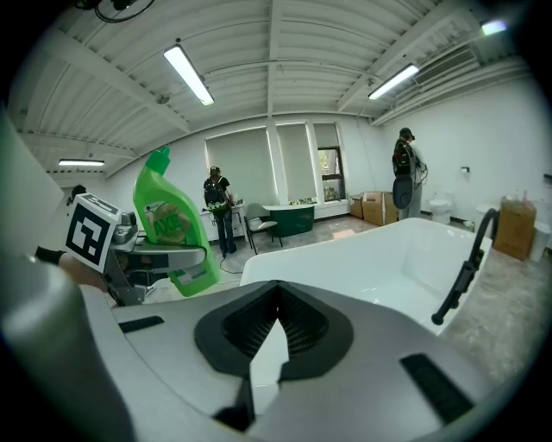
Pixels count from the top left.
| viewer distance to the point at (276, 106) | 2.34 m |
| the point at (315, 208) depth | 3.12 m |
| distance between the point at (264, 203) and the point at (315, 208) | 1.25 m |
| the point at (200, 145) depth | 2.62 m |
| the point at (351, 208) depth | 3.01 m |
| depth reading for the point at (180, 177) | 2.70 m |
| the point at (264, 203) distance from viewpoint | 3.11 m |
